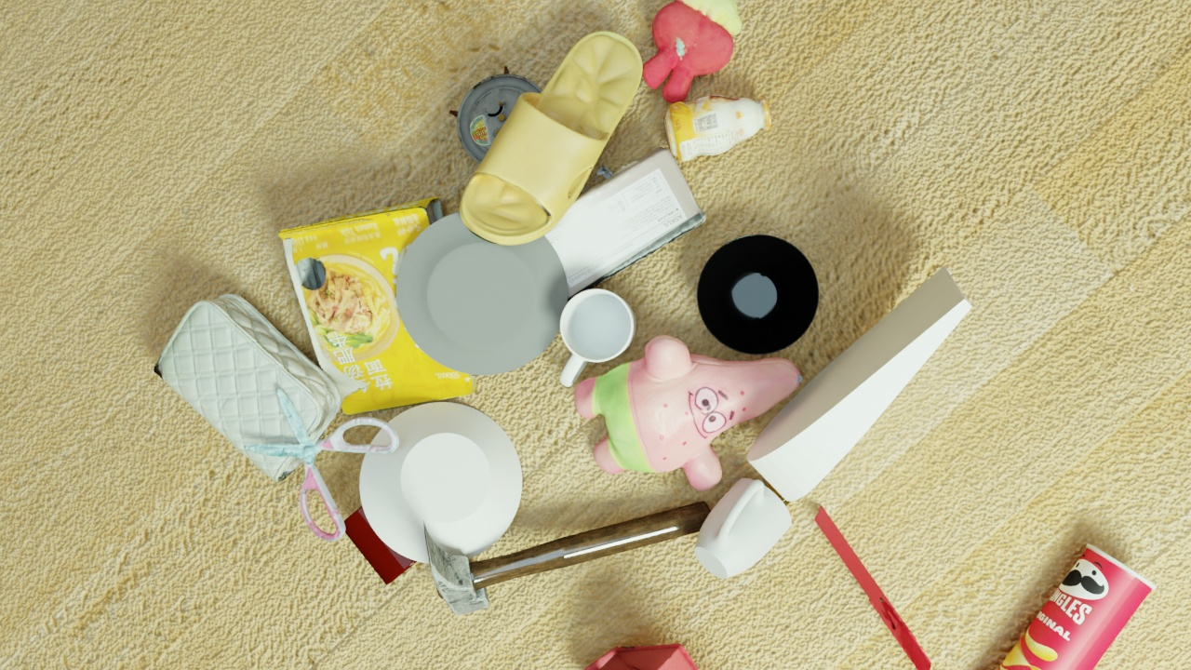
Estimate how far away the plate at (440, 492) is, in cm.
90.8
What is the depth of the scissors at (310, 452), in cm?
88.8
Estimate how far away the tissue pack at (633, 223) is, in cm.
91.7
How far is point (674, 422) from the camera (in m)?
0.84
